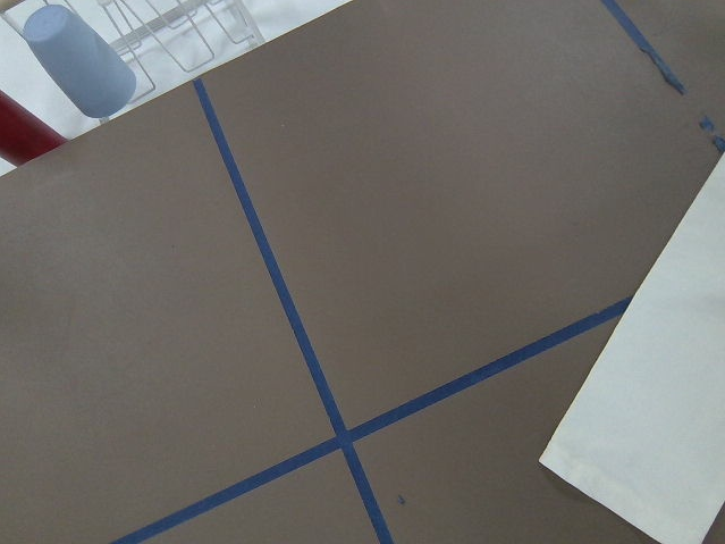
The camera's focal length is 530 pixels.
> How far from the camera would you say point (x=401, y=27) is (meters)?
0.540 m
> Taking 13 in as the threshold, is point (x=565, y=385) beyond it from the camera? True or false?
true
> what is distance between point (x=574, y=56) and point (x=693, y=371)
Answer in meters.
0.302 m
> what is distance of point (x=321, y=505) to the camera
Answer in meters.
0.425 m
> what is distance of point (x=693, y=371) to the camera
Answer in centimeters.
40.9 cm
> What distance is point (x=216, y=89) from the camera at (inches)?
21.9 in
